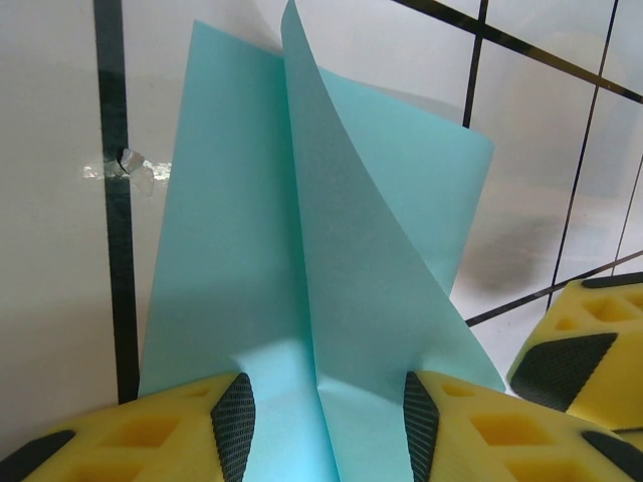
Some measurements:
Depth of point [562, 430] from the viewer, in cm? 6.3 cm
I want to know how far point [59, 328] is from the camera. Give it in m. 0.066 m
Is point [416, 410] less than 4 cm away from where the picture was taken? no
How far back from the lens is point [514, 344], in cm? 18.8 cm
